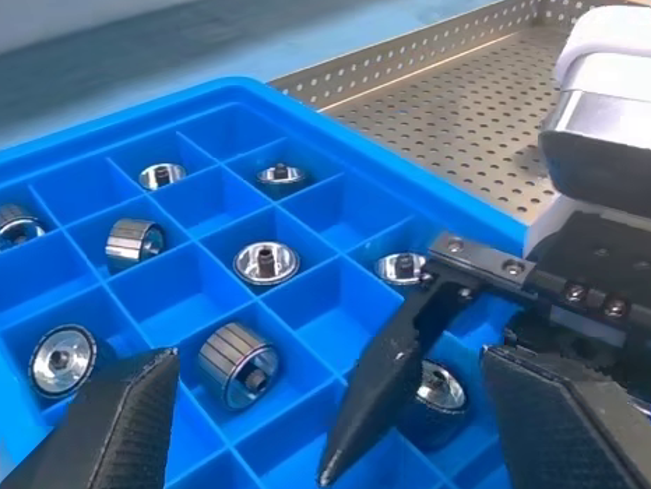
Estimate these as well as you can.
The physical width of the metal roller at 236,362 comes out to 3 cm.
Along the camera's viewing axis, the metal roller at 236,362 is 23 cm out.
